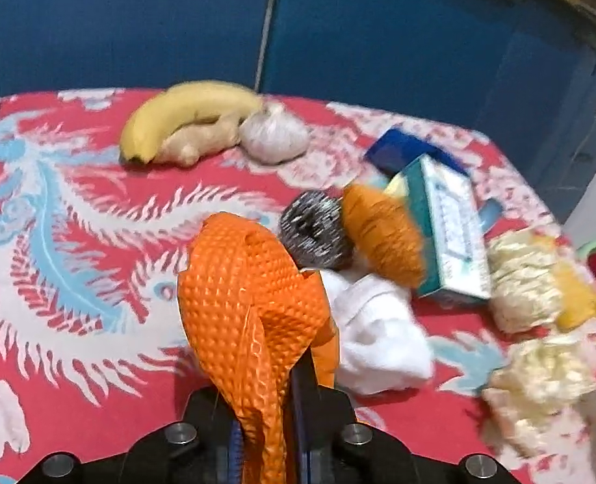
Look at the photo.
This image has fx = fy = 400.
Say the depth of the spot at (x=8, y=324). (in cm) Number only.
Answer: 16.5
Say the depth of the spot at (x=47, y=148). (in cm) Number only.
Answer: 27.9
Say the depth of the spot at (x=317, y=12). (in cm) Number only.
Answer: 50.1
